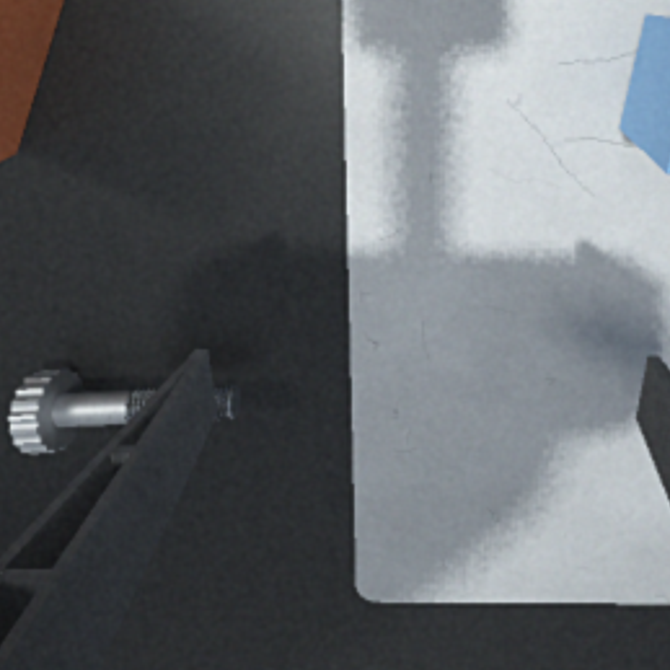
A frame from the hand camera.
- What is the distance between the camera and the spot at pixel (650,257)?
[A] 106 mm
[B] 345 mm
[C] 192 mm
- [C]
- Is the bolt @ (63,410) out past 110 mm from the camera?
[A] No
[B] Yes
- [B]
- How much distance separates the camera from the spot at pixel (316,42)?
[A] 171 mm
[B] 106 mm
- [A]
